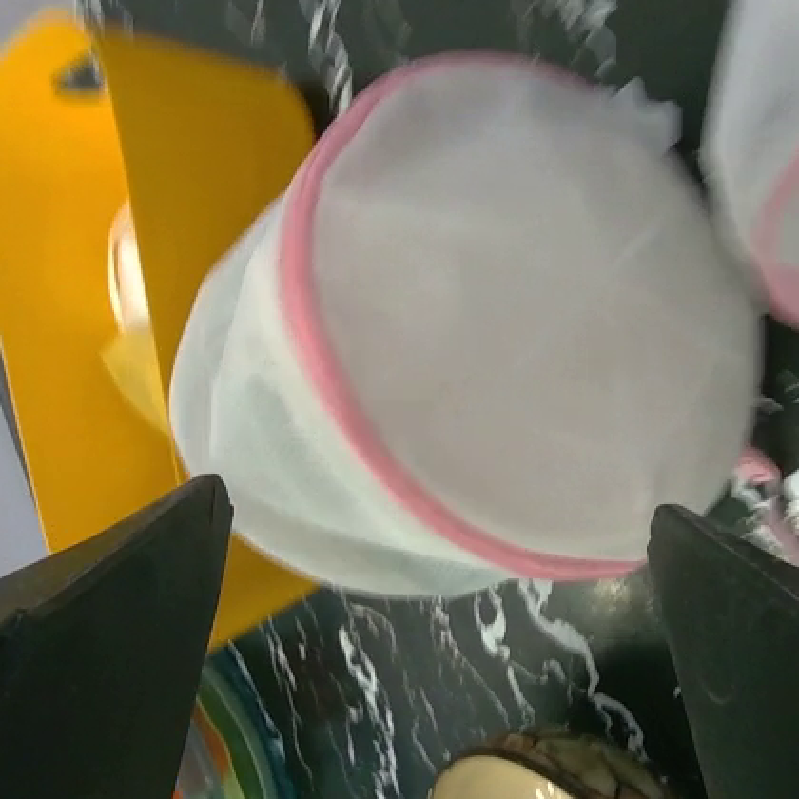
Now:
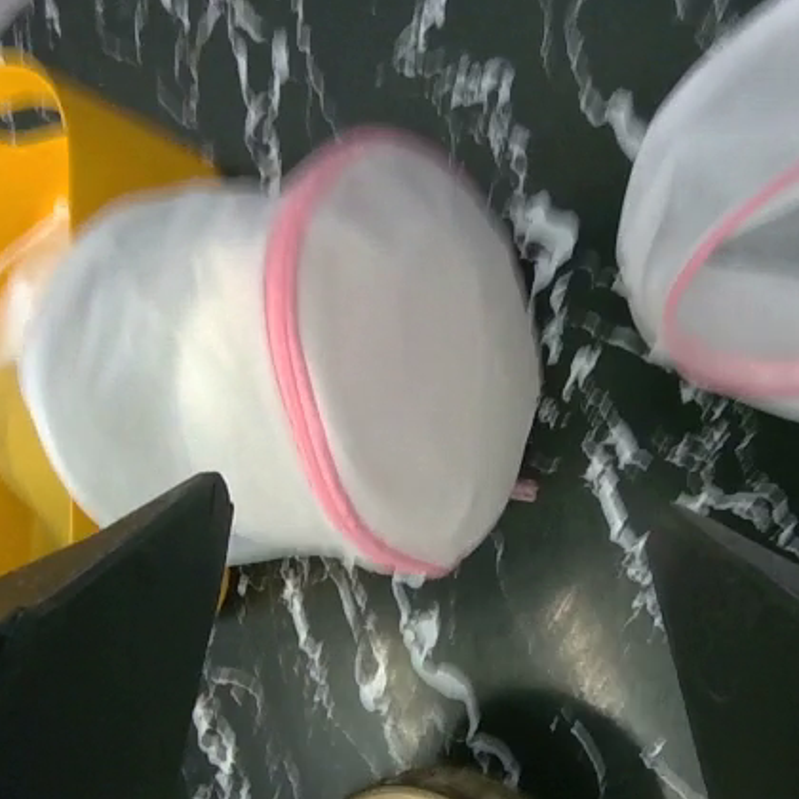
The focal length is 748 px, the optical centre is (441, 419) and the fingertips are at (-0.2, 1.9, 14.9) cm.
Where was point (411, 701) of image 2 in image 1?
[531, 648]
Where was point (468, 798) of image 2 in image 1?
[570, 774]
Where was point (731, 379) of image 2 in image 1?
out of view
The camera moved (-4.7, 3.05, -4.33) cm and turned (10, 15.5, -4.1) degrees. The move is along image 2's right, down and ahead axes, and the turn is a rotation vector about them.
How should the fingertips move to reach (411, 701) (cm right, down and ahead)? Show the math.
Match in image 1: (531, 648)
Lens distortion: small
With the camera's turn undone = (531, 648) rotated by (-10, -15.5, 4.1) degrees = (303, 802)
Shift in x = 303 - 411 = -108 px
Pixels from centre = 303 - 441 = -138 px
Depth = (focal length * move right - pixels from centre * move ahead) / shift = (748 * (-4.7) - (-138) * (-4.33)) / (-108) = (-3515.6 - 597.54) / (-108) = -4113.14 / (-108) = 38.1 cm
Right of the camera = (x - centre x) * depth / focal length = (411 - 441) * 38.1 / 748 = -1.5 cm
Down from the camera = (y - centre y) * depth / focal length = (701 - 419) * 38.1 / 748 = 14.4 cm
From the fingertips = (right, down, depth) - fingertips = (-1.5, 14.4, 38.1) - (-0.2, 1.9, 14.9) = (-1.3, 12.5, 23.2) cm
Would the fingertips close on that exact spot? no
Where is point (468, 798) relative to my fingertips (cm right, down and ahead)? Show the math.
Match in image 1: (570, 774)
Lens distortion: small
With the camera's turn undone = (570, 774) rotated by (-10, -15.5, 4.1) degrees = (335, 950)
Shift in y = 950 - 798 = 152 px
Pixels from centre = 950 - 419 = 531 px
Depth = (focal length * move down - pixels from centre * move ahead) / shift = (748 * 3.05 - 531 * (-4.33)) / 152 = (2281.4 - (-2299.23)) / 152 = 4580.63 / 152 = 30.1 cm
Right of the camera = (x - centre x) * depth / focal length = (468 - 441) * 30.1 / 748 = 1.1 cm
Down from the camera = (y - centre y) * depth / focal length = (798 - 419) * 30.1 / 748 = 15.3 cm
From the fingertips = (right, down, depth) - fingertips = (1.1, 15.3, 30.1) - (-0.2, 1.9, 14.9) = (1.3, 13.4, 15.2) cm
Would the fingertips close on that exact spot? no
